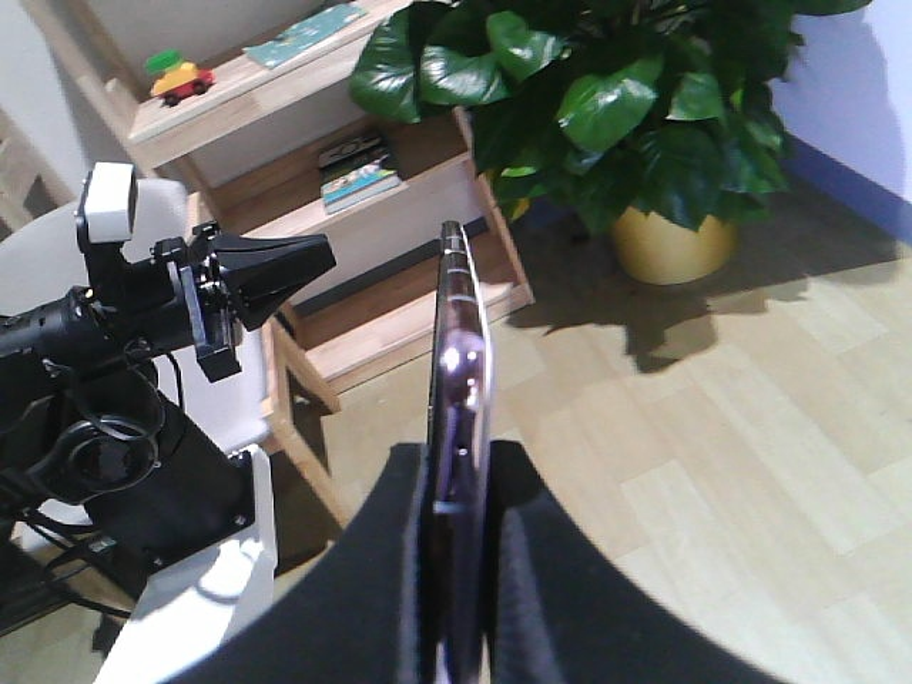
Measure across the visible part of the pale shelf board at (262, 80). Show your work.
Physical size ≈ 51.7 cm
Edge pixels: (130, 143), (373, 29)
Size in the image = √((373 − 130)² + (143 − 29)²) = 268 px
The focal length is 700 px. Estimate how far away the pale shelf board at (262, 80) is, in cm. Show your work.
Distance = focal length × physical size ÷ size in the image = 700 × 51.7 ÷ 268 = 135.0 cm
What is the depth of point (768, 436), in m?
1.326
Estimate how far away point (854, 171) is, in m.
1.604
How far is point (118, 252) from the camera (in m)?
0.425
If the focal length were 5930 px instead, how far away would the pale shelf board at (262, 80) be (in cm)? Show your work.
Distance = focal length × physical size ÷ size in the image = 5930 × 51.7 ÷ 268 = 1144.0 cm
